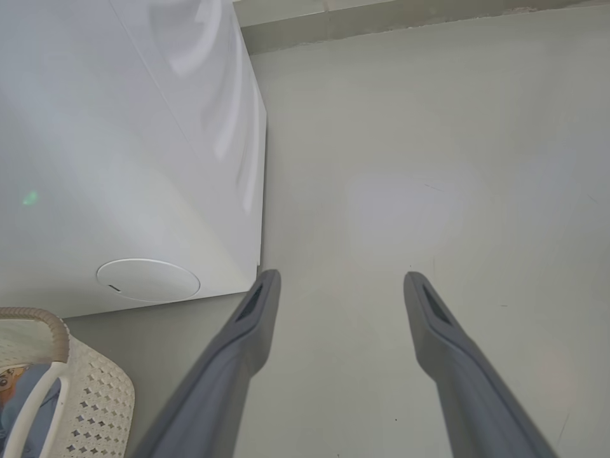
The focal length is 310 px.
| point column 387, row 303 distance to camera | 38.3 centimetres. |
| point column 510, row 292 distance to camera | 35.9 centimetres. |
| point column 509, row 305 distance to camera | 35.1 centimetres. |
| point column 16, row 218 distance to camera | 27.3 centimetres. |
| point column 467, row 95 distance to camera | 59.9 centimetres. |
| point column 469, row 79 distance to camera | 62.7 centimetres. |
